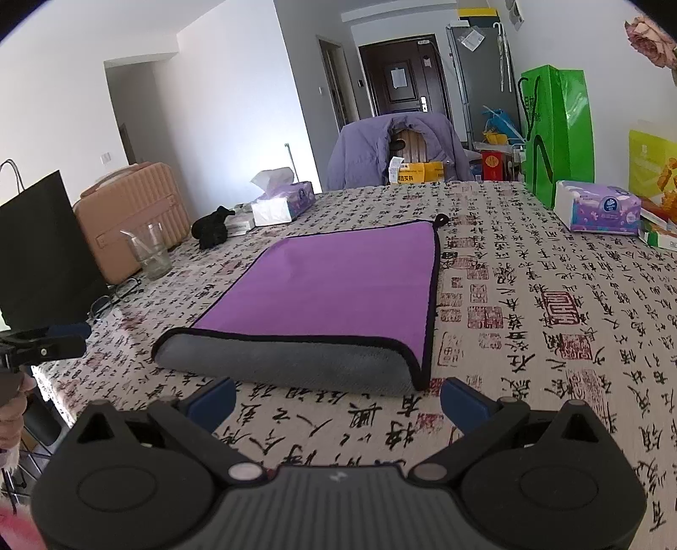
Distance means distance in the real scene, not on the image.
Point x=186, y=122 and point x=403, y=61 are 3.25 metres apart.
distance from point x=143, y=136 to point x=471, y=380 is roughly 4.87 metres
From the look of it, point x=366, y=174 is 1.15 metres from the camera.
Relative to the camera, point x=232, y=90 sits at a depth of 2.62 metres.
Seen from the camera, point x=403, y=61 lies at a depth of 3.65 metres.
